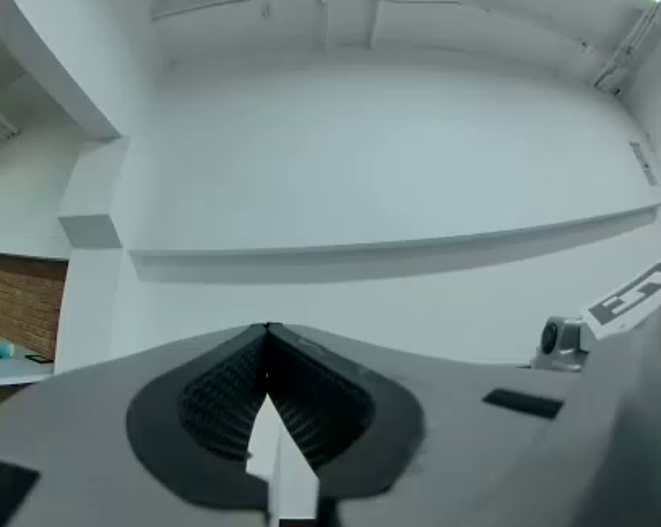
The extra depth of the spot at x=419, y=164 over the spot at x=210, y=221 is 7.9 inches.
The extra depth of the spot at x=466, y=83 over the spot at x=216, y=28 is 15.2 inches.
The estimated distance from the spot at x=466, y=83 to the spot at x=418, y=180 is 42.0 inches.
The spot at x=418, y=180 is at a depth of 48.1 inches.
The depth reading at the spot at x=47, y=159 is 38.6 inches.
